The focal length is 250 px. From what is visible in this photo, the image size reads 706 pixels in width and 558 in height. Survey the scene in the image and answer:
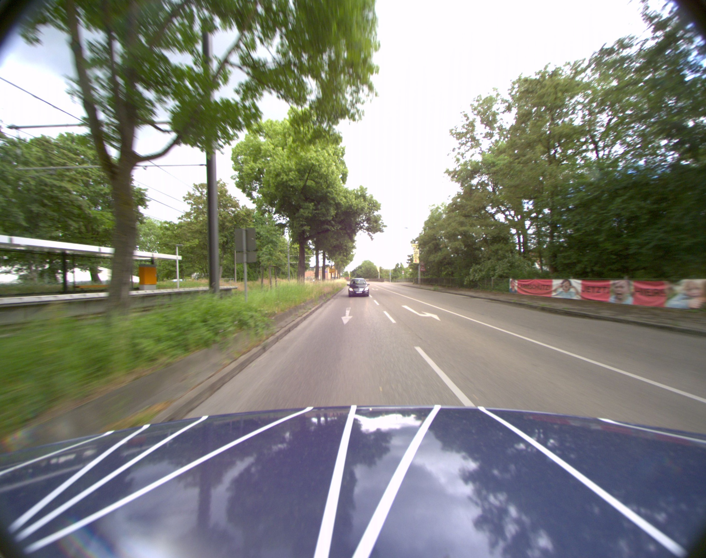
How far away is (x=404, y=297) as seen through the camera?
19.1 meters

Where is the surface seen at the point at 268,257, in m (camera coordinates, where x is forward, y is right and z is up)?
(12.78, -4.40, 1.24)

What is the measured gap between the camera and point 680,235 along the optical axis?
11189 mm

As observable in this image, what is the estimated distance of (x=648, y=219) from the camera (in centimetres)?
1197

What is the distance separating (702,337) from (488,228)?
1567cm

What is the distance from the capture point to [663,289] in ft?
29.4

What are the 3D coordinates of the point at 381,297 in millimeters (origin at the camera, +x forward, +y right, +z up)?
(19621, 2129, -1265)

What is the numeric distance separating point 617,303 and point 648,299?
1.11m

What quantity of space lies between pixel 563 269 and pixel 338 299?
14.8 metres

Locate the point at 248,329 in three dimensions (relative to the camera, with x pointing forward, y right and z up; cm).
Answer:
(584, -249, -113)

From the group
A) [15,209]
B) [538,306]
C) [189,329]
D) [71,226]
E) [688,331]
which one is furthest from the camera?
[71,226]

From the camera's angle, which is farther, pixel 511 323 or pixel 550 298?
pixel 550 298

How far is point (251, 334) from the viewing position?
5807mm

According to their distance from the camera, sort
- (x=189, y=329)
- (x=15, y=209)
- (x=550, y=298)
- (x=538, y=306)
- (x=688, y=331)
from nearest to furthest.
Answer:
1. (x=189, y=329)
2. (x=688, y=331)
3. (x=538, y=306)
4. (x=550, y=298)
5. (x=15, y=209)

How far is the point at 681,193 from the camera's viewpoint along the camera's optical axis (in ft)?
34.0

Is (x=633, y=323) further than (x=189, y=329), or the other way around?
(x=633, y=323)

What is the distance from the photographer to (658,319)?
7897mm

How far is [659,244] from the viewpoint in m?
9.25

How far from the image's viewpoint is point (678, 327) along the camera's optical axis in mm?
6913

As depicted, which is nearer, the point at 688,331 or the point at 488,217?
the point at 688,331

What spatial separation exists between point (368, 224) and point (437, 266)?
1804cm

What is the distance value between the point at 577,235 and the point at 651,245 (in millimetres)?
2900

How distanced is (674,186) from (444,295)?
519 inches
